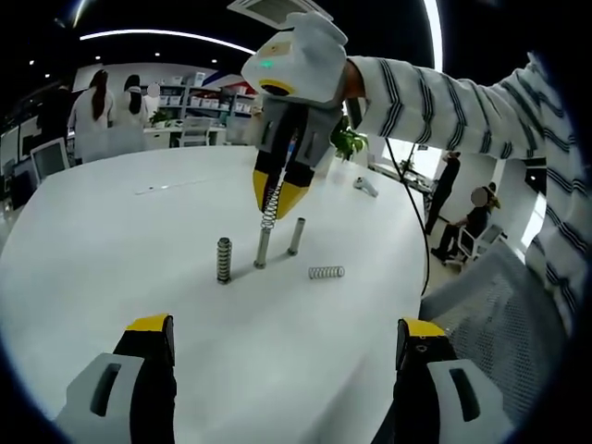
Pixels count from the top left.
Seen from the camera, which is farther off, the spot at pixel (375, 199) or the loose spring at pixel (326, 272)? the spot at pixel (375, 199)
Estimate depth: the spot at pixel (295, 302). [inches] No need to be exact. 9 in
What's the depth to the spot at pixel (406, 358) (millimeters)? 64 mm
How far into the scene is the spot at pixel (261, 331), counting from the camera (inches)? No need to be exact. 7 in
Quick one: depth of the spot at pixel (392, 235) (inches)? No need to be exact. 18 in
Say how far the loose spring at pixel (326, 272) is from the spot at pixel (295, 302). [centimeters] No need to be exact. 7 cm
